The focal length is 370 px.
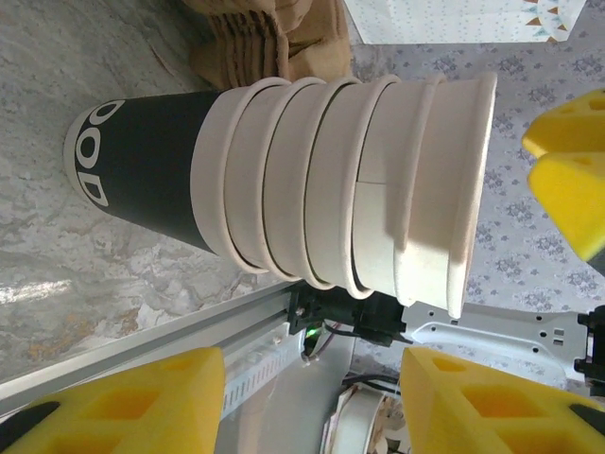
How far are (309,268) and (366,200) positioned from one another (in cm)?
3.6

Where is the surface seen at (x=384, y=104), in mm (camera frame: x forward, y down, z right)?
(117, -39, 24)

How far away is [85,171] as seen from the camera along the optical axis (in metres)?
0.180

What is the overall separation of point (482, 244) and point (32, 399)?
781mm

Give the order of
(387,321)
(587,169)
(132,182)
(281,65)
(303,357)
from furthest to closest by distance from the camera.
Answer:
(303,357), (387,321), (281,65), (132,182), (587,169)

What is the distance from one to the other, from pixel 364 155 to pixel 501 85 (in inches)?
31.28

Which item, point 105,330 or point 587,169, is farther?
point 105,330

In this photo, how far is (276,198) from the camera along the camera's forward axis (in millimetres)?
127

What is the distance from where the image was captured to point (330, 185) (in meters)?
0.118

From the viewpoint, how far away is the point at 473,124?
10.2 cm

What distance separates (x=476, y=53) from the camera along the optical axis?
2.534ft

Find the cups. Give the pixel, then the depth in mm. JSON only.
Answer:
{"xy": [359, 181], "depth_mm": 115}

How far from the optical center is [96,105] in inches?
7.84

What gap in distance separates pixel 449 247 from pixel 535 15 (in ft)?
1.571

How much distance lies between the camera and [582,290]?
714 millimetres

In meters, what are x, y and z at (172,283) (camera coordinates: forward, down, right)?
(0.279, 0.042, -0.102)

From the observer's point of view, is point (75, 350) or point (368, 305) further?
point (368, 305)

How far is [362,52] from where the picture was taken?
0.579 m
